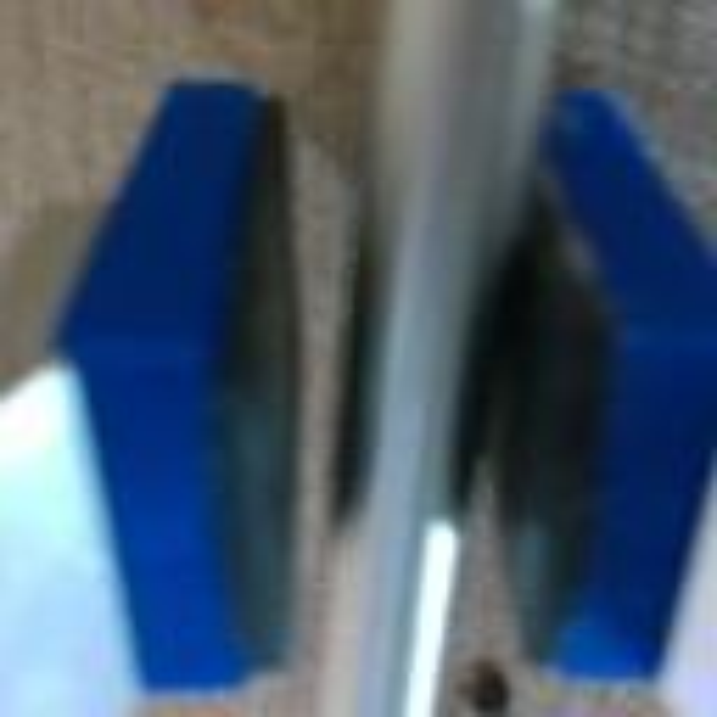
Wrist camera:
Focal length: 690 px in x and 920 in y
- What distance is the spot at pixel 310,98 from the camera at?
- 0.100 m.
- Tell me: the spot at pixel 53,170 or the spot at pixel 686,36, which is nearer the camera?
- The spot at pixel 686,36.
- Depth to the spot at pixel 322,109, please.
- 0.100 m.
- How far does the spot at pixel 697,42 lie from the point of view of this shot?
- 0.091 m.
- Estimate how far from the lens the spot at pixel 338,42 is.
- 0.096 m.
